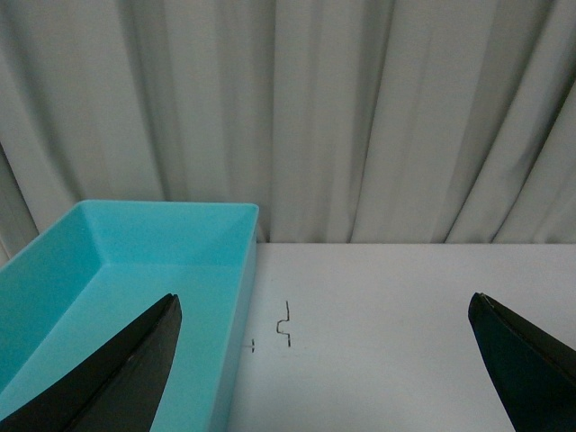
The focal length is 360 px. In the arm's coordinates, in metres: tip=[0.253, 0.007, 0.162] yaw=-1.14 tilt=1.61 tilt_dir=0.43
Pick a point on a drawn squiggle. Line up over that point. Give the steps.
Drawn squiggle: pixel (289, 339)
Going straight down, the gripper lands: below the picture
Error right in the picture ≈ -0.001 m
Error up in the picture ≈ 0.221 m
Picture right, in the arm's axes = (cos(yaw), sin(yaw)) = (cos(-1.14), sin(-1.14)) = (0.418, -0.909)
Picture up, in the arm's axes = (-sin(yaw), cos(yaw)) = (0.909, 0.418)
Move = error right * picture right + error up * picture up = -0.001 * (0.418, -0.909) + 0.221 * (0.909, 0.418) = (0.200, 0.093) m
Target = tip + move = (0.253, 0.007) + (0.200, 0.093) = (0.453, 0.100) m
Distance to move = sqrt(0.200^2 + 0.093^2) = 0.221 m
Lined up before moving (within 0.02 m)? 0.221 >= 0.02, so no
